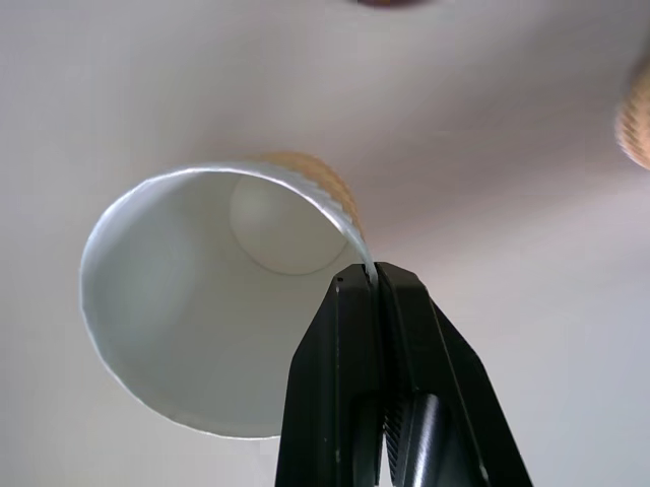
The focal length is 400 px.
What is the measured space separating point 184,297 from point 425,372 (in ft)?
0.31

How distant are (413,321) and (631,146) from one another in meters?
0.18

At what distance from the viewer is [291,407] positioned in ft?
0.20

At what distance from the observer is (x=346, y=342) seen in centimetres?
6.6

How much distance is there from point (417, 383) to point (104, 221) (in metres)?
0.08

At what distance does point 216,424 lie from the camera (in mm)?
106

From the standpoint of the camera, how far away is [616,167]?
0.19m

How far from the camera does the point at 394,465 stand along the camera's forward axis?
0.225 feet

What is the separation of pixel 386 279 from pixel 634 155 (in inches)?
6.81

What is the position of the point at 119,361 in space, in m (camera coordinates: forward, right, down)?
(0.102, -0.053, 0.030)

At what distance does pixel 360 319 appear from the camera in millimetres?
71

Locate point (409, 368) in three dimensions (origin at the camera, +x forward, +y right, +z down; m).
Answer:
(0.061, 0.013, 0.019)

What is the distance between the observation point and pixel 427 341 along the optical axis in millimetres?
66

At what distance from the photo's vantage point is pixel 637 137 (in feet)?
0.58

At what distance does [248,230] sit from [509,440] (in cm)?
14.0

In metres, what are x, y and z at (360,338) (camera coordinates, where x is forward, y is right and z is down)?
(0.067, 0.006, 0.016)

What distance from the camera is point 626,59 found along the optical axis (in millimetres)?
179
